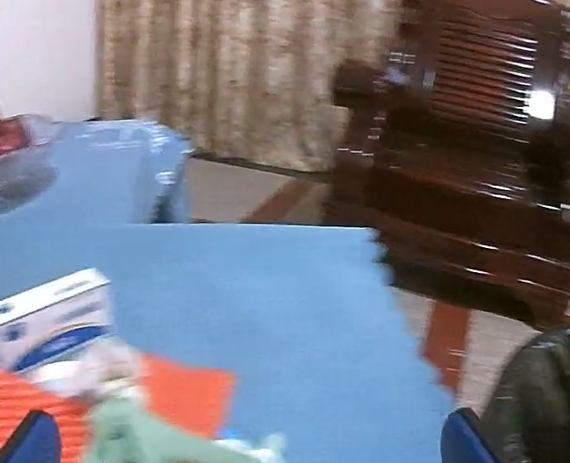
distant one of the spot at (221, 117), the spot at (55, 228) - the spot at (221, 117)
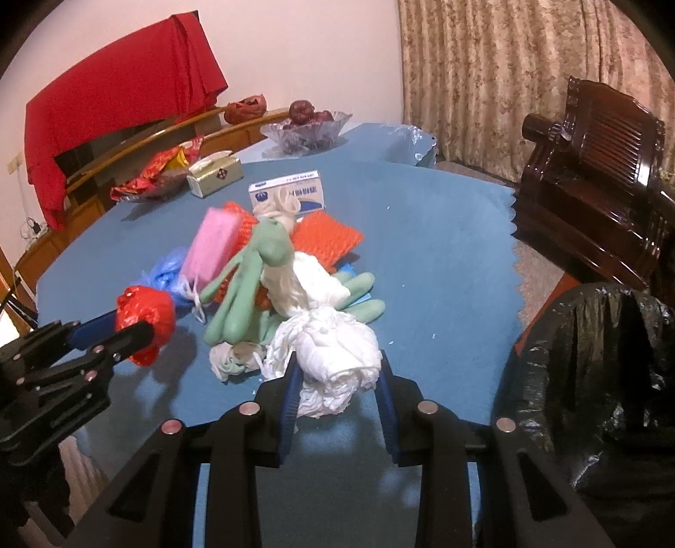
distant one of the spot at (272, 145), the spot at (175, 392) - the spot at (272, 145)
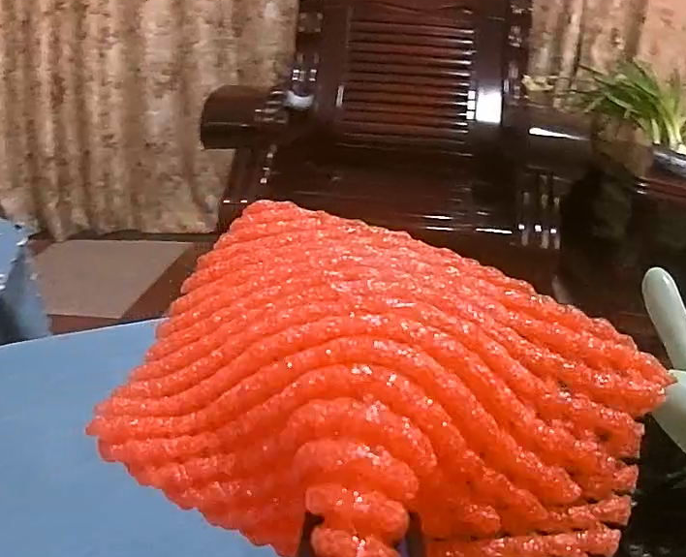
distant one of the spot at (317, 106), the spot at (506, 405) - the spot at (317, 106)
